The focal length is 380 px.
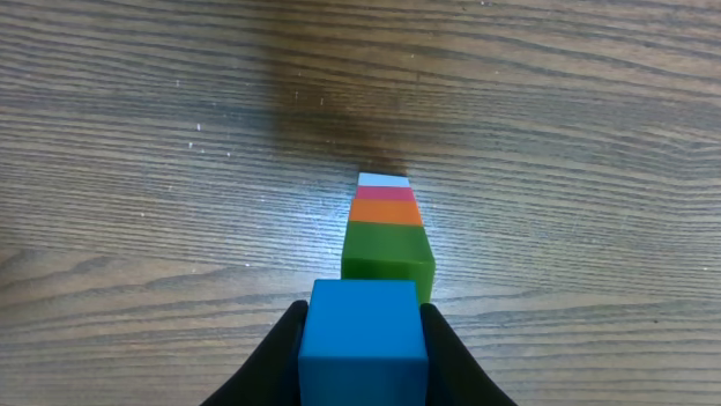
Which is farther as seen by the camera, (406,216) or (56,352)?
(56,352)

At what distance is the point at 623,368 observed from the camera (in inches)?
9.24

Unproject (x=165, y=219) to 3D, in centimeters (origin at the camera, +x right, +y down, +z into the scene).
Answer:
(-11.0, 0.9, 21.2)

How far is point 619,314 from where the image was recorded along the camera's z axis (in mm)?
223

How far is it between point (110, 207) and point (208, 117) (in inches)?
3.12

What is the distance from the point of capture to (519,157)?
19.7cm

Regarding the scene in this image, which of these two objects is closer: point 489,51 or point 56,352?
point 489,51

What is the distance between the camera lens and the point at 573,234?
20.8cm

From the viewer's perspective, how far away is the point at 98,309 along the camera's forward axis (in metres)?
0.231

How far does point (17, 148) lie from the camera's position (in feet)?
0.665

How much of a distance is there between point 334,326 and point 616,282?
205mm

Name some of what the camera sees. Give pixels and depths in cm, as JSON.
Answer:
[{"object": "wood-grain worktop", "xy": [132, 134], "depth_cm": 19.9}]

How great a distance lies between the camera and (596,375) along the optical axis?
23.7 centimetres

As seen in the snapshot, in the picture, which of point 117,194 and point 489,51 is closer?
point 489,51

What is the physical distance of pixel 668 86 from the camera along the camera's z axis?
0.184 metres

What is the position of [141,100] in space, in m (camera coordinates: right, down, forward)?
(-0.112, -0.053, 0.193)

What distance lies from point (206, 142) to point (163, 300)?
0.337 ft

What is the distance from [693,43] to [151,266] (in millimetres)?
305
